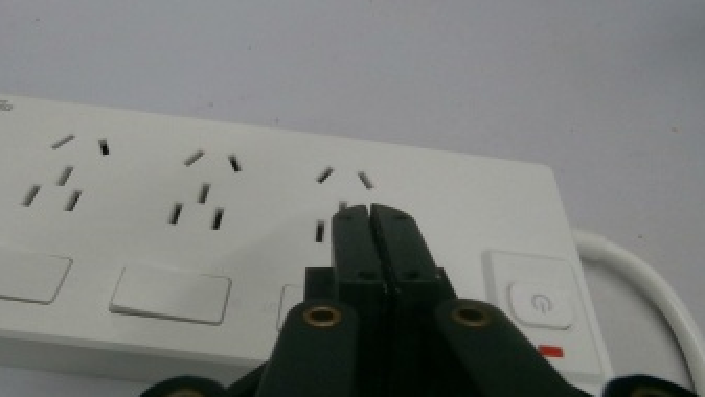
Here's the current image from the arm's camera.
**Question:** Putting the power button @ (538, 301) and the white power strip in a lunchbox without changing their sideways order in the image, on which side does the power button @ (538, 301) end up: left or right? Answer in JSON.
**Answer:** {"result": "right"}

**Question:** A bar sliding in from the left side of the image would reach which one last, the power button @ (538, 301) or the white power strip? Answer in JSON.
**Answer:** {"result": "the power button"}

